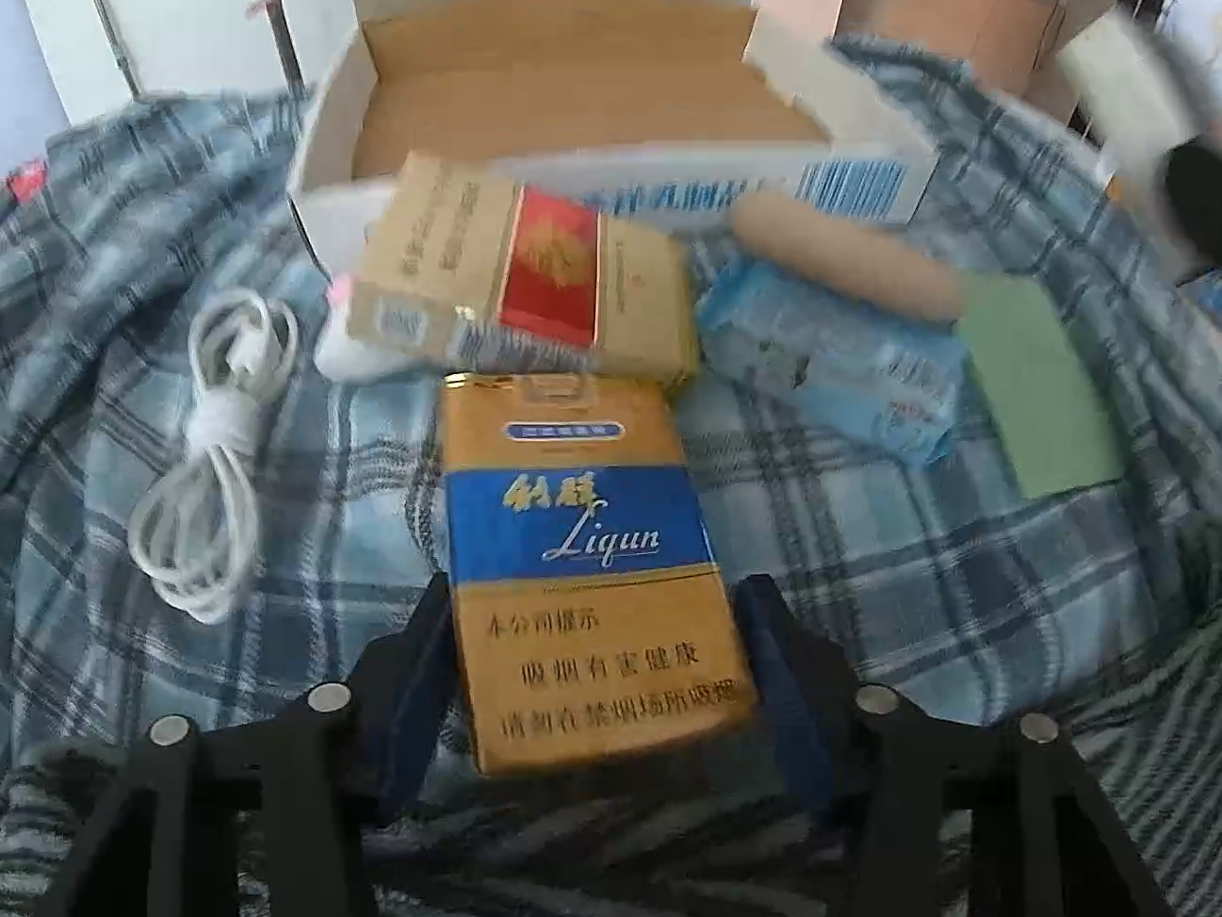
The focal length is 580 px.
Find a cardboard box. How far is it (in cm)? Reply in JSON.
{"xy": [594, 626], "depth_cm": 10.0}
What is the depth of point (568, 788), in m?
0.096
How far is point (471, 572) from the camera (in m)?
0.102
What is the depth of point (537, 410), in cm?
12.7
